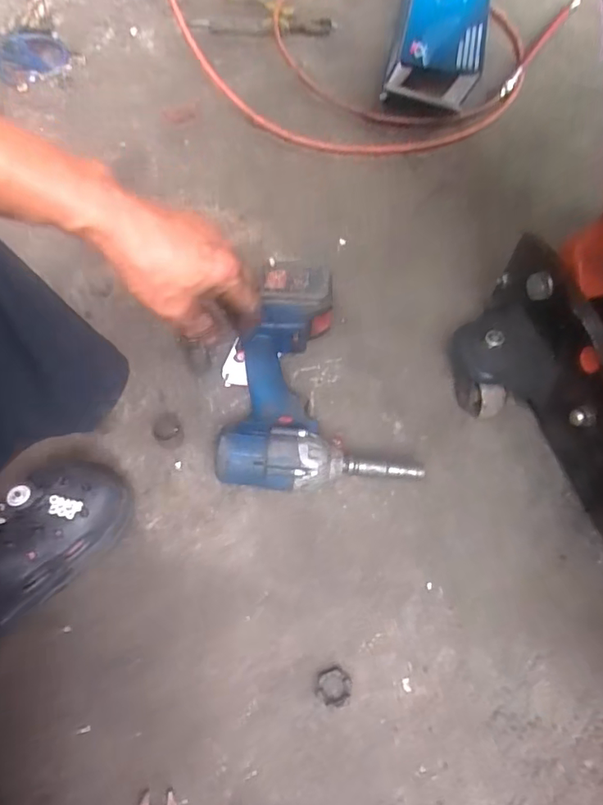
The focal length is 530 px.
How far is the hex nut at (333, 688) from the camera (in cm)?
45.7
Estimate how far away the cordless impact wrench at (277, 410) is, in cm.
55.4
